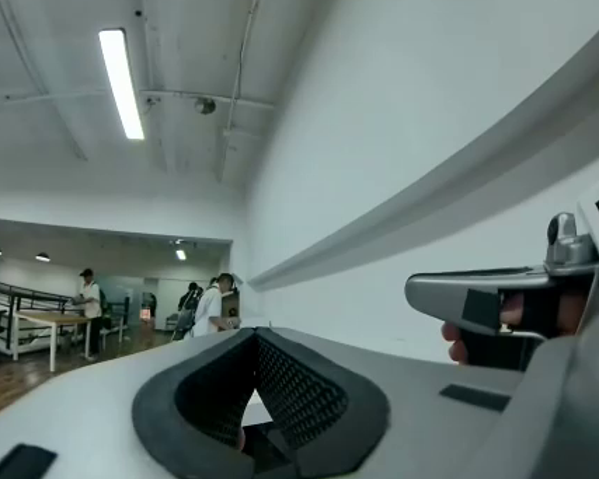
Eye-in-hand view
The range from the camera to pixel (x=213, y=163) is 278.1 centimetres.
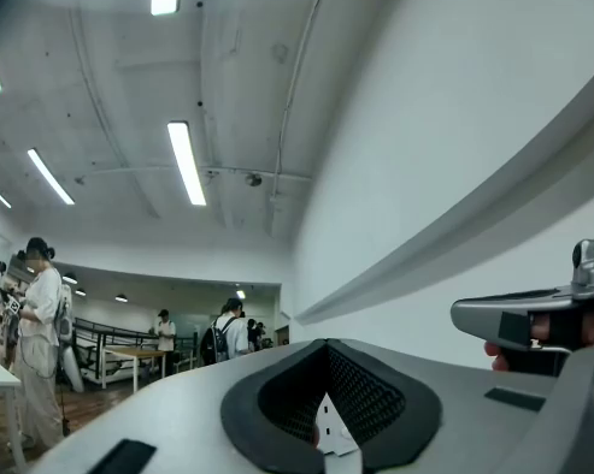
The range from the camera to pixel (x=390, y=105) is 73.1 centimetres.
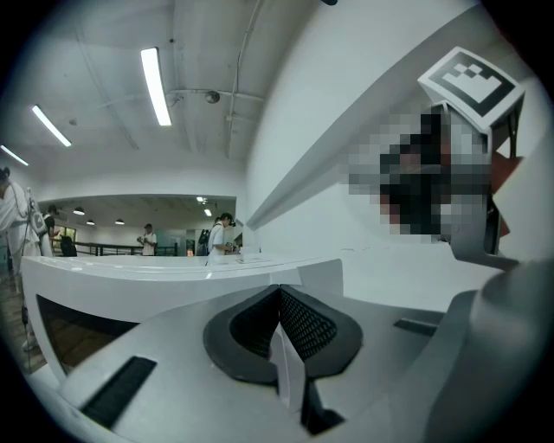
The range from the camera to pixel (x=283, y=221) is 125.8 centimetres.
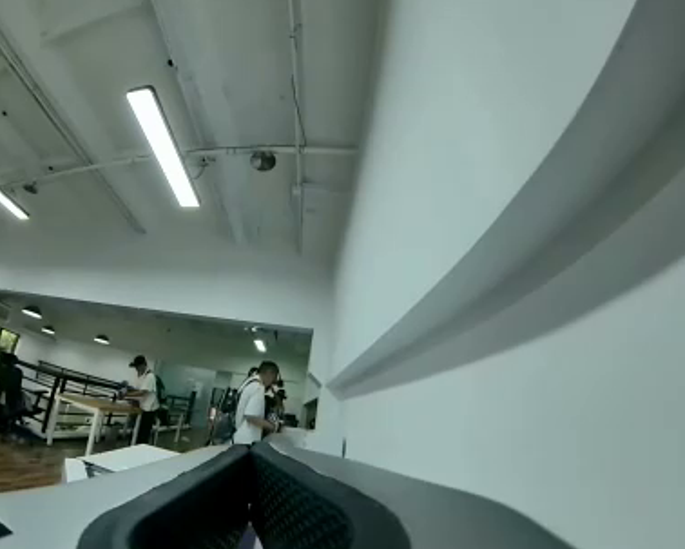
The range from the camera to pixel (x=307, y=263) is 336.4 centimetres.
